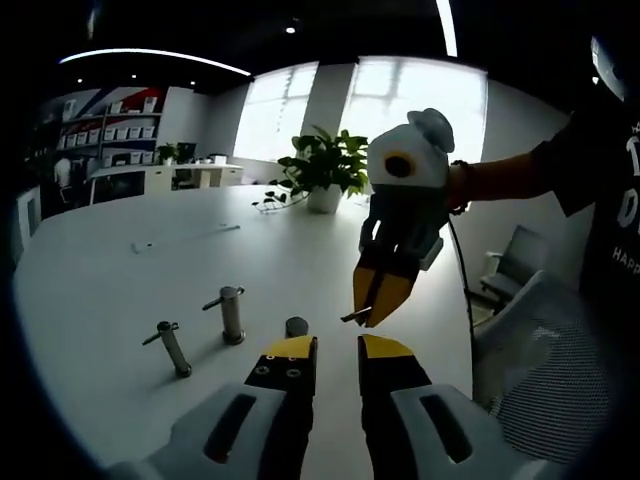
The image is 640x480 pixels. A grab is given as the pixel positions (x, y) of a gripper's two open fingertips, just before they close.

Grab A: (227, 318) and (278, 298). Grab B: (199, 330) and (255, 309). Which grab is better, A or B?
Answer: B

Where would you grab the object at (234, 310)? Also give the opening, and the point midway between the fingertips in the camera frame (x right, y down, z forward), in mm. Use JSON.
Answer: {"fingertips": [[216, 307], [241, 325]], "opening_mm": 38, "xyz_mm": [-107, 75, 189]}

